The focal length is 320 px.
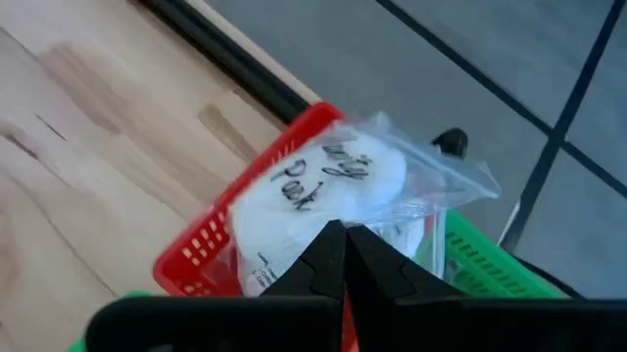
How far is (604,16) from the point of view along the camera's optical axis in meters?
2.190

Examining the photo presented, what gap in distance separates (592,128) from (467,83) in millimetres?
780

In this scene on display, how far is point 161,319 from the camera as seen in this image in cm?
3.6

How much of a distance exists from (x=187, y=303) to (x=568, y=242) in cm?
182.6

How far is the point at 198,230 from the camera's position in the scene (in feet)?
0.580

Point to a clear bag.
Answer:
(337, 199)

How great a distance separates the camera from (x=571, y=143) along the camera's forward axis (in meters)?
1.655

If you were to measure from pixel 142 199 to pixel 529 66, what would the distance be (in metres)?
2.174

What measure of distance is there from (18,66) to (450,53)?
1.813m

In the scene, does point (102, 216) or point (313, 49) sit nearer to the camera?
point (102, 216)

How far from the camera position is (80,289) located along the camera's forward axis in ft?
0.653

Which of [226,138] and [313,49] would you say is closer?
[226,138]

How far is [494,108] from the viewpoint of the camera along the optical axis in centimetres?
160.8

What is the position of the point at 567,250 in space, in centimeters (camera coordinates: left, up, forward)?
(-112.9, -32.2, 140.1)

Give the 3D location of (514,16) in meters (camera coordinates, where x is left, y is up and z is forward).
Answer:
(-1.243, 1.000, 1.947)

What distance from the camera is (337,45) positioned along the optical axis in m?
1.508

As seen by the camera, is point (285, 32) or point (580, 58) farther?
point (580, 58)

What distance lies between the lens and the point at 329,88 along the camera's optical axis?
1.405 metres
